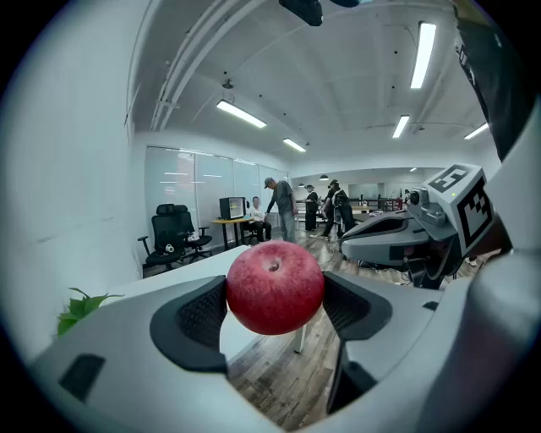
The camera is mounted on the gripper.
The depth at the point at column 167, row 197 is 2.08 m.
Of the point at column 336, row 263 and the point at column 218, row 197, the one nearer the lens is the point at column 336, row 263.
The point at column 193, row 251 lies at roughly 2.41 m from the camera.
The z-distance from the camera to the point at column 361, row 113 is 2.69 m.
Looking at the point at column 259, row 197 and the point at column 243, row 247, what sits nearer the lens is the point at column 243, row 247.
